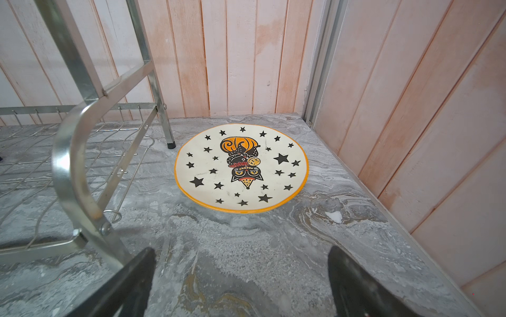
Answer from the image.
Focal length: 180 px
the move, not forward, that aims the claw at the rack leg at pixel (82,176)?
Left 11.6 cm; up 1.9 cm.
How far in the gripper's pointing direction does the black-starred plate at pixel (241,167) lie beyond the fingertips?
20.7 cm.
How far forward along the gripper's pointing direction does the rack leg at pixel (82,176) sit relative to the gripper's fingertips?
4.4 cm.
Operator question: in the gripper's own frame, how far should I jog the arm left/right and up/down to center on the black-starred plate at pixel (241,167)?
Left 0.5 cm; down 6.6 cm.
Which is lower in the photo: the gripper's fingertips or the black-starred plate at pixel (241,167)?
The gripper's fingertips.
